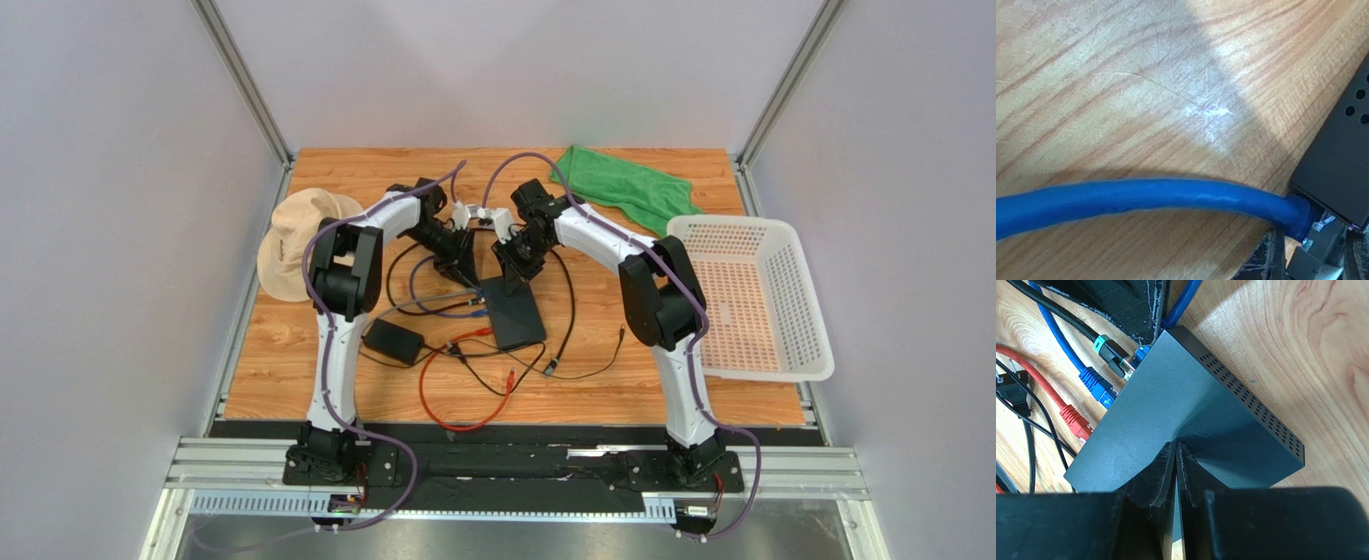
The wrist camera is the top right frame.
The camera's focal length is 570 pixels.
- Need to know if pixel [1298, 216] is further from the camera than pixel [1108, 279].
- yes
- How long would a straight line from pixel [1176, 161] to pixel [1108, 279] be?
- roughly 2.8 cm
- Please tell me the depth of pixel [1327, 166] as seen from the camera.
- roughly 13.8 cm
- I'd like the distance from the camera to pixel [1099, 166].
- roughly 10.6 cm
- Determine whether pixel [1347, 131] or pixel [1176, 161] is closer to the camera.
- pixel [1176, 161]
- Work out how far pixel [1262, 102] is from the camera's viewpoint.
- roughly 12.5 cm
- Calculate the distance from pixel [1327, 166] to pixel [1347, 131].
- roughly 1.0 cm
